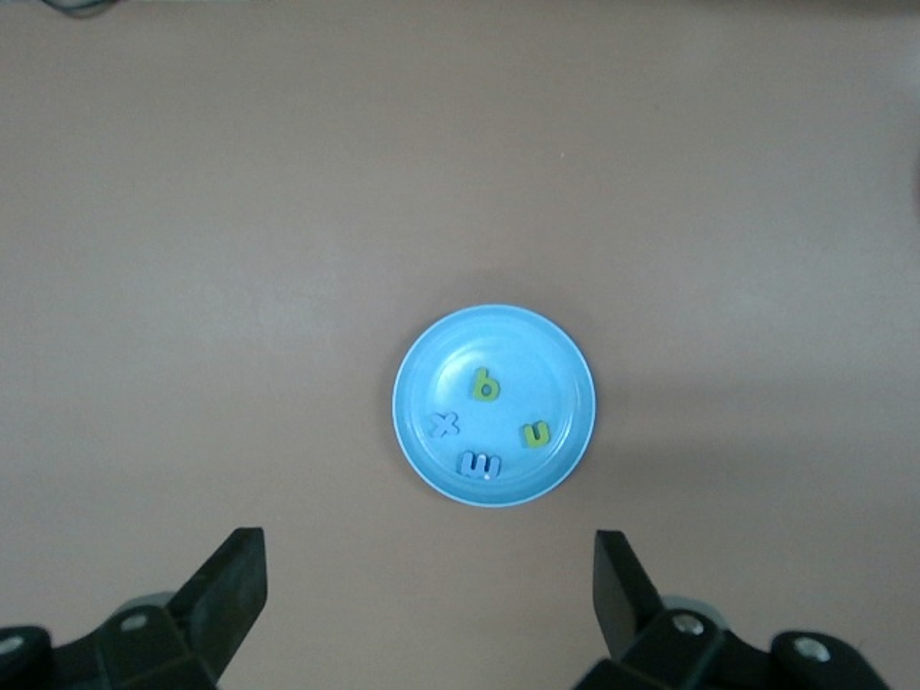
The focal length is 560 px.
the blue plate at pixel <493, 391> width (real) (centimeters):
19.9
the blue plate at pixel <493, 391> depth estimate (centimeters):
56.5
